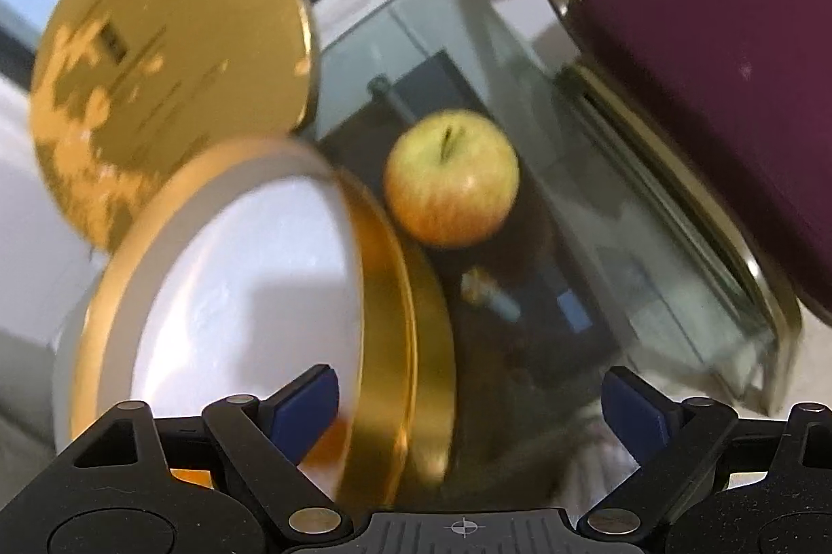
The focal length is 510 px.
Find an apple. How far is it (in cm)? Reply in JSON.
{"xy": [453, 178], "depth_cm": 26.7}
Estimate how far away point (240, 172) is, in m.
0.388
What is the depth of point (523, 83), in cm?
40.0
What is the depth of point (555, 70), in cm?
39.9
